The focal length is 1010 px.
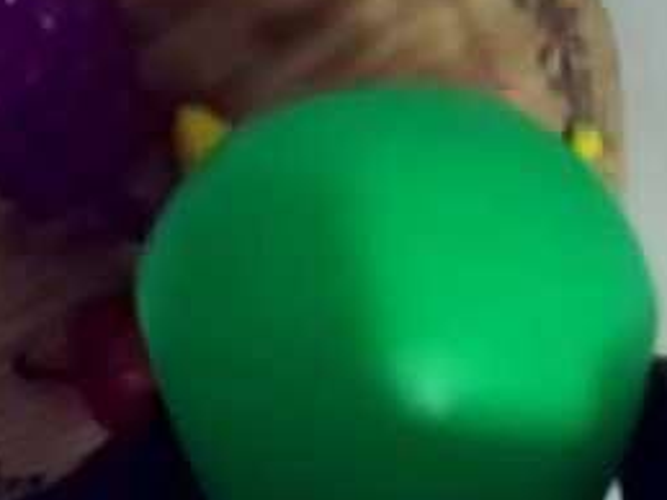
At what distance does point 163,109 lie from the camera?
338 millimetres

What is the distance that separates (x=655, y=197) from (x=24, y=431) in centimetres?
25.6

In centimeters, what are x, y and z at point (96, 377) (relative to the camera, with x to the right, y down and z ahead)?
(-7.5, 4.1, 31.0)

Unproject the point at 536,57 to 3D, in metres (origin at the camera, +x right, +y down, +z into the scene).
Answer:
(0.074, -0.070, 0.354)

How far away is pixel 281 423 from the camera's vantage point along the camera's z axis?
0.105 meters

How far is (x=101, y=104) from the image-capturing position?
29.9cm

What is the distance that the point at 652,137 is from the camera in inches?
14.92

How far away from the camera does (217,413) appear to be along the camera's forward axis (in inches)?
4.28

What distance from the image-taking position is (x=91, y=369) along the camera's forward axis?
310 millimetres

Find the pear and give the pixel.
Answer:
[397,323]

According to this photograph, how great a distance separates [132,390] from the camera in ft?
1.015

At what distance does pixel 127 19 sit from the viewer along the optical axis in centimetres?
30.6
